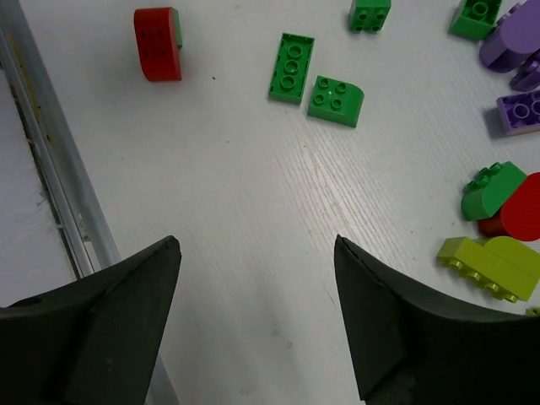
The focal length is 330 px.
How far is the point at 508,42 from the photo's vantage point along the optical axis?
28.5 cm

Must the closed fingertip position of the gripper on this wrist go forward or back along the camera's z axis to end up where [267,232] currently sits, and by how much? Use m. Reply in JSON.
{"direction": "forward", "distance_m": 0.149}

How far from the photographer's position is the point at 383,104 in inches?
12.31

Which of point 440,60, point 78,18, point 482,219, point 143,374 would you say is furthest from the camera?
point 78,18

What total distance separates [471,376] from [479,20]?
36.3 centimetres

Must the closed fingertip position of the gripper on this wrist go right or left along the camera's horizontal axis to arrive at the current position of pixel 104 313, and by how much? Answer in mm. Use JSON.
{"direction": "left", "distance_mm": 36}

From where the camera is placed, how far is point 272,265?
0.963 ft

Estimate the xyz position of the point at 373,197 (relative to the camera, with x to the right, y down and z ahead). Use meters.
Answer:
(0.093, -0.009, 0.300)

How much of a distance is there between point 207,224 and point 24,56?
0.267m

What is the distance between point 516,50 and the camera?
283 millimetres

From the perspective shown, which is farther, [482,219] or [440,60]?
[440,60]

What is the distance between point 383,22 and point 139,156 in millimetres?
266

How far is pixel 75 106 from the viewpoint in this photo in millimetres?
325

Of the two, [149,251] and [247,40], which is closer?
[149,251]

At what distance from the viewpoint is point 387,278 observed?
9.7cm

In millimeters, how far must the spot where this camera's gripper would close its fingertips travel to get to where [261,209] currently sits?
153

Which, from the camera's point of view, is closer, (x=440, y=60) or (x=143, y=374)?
(x=143, y=374)

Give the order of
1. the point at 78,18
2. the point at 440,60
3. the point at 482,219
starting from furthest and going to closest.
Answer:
the point at 78,18 → the point at 440,60 → the point at 482,219

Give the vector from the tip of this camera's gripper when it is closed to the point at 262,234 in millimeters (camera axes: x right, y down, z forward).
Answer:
(0, 8, 149)

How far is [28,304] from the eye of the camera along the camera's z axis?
7.5 cm

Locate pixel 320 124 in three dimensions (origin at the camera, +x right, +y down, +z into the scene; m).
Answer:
(0.047, -0.078, 0.312)

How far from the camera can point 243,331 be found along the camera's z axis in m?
0.286

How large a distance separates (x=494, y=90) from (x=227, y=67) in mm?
257

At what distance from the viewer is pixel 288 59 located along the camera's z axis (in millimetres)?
316

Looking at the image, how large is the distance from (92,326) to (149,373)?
0.163 feet

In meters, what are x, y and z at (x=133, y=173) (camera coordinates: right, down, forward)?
(-0.129, -0.032, 0.312)

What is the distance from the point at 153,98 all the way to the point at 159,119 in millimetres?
23
